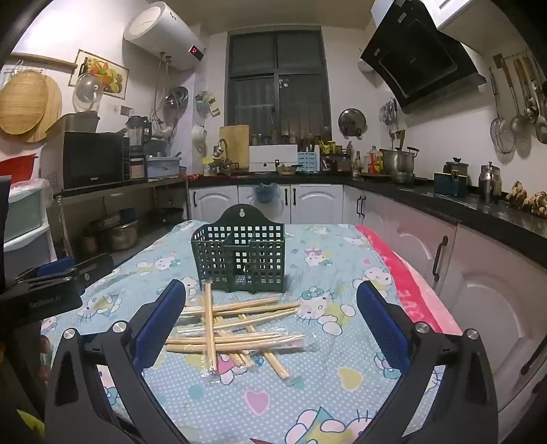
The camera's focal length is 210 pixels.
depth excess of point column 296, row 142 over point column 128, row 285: 5 ft
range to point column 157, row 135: 5 ft
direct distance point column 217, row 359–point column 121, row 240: 3 ft
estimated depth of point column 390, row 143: 5 ft
